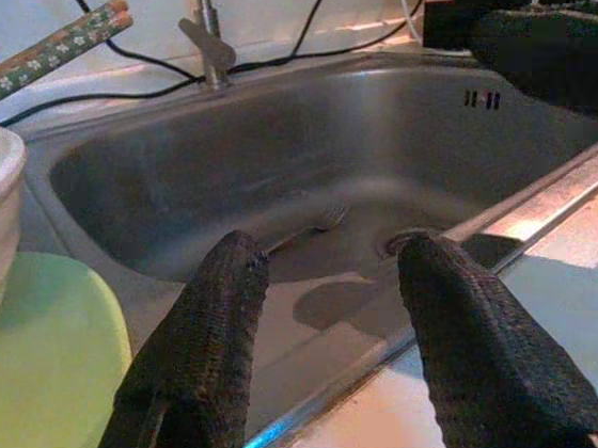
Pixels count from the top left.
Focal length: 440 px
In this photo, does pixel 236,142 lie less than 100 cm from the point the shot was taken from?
Yes.

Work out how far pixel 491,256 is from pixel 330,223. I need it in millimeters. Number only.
410

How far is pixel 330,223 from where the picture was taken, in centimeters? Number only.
57.5

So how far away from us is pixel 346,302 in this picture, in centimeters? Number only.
14.7

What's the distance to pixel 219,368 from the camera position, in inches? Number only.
2.5

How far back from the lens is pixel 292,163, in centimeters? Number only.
56.6

